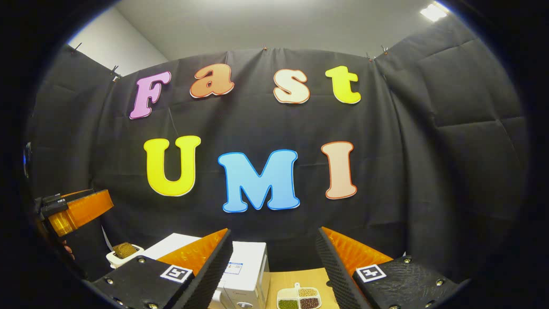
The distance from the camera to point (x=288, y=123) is 0.713 m.
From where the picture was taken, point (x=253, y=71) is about 0.744 m away.
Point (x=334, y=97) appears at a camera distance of 0.747 m.
